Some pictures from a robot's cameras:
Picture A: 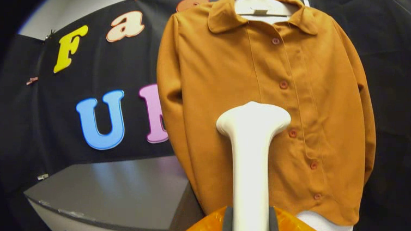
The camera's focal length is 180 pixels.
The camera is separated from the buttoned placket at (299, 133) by 28 cm.
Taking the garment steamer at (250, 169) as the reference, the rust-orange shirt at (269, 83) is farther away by 15 cm.
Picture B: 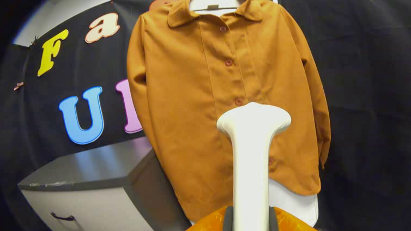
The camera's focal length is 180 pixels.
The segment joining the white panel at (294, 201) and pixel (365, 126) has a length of 51 cm.
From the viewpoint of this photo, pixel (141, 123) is 37 cm away.
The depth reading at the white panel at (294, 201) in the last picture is 36 cm.
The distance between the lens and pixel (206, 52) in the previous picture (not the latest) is 31 cm.
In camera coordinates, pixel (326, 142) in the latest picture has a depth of 43 cm.
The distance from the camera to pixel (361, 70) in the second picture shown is 49 cm.
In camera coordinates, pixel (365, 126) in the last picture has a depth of 51 cm.
